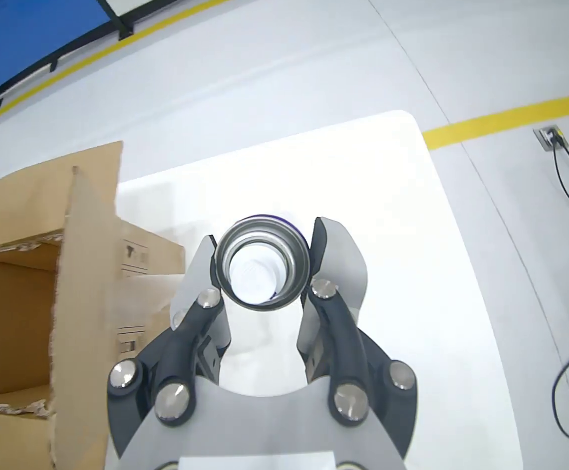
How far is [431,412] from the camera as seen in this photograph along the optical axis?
32.0cm

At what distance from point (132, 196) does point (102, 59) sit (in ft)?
6.665

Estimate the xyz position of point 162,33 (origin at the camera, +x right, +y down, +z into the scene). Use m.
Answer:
(-0.891, -1.465, 1.607)

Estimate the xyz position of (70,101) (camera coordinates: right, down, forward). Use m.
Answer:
(-1.570, -0.971, 1.586)

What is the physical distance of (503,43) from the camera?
1.157 meters

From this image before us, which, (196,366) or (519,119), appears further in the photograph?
(519,119)

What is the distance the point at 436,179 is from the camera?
15.66 inches

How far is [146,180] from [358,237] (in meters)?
0.440

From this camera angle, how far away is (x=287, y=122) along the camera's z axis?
121.7cm

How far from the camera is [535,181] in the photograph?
3.039 feet

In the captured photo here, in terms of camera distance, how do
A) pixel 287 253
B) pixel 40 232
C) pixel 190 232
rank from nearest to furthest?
pixel 287 253, pixel 40 232, pixel 190 232

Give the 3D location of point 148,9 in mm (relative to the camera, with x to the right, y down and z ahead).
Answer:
(-1028, -1701, 1625)

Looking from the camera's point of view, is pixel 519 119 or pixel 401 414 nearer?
pixel 401 414

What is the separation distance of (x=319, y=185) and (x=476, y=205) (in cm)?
85.6

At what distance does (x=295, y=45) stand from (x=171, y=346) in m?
1.720

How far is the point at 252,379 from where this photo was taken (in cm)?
36.9

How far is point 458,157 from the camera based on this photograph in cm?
101.1

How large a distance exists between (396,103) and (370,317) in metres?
1.170

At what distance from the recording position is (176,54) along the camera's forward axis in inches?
59.52

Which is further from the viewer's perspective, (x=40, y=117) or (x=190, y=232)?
(x=40, y=117)

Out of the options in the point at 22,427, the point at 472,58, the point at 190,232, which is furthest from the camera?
the point at 472,58

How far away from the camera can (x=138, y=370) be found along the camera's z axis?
0.070 metres

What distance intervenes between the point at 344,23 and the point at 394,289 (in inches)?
65.36
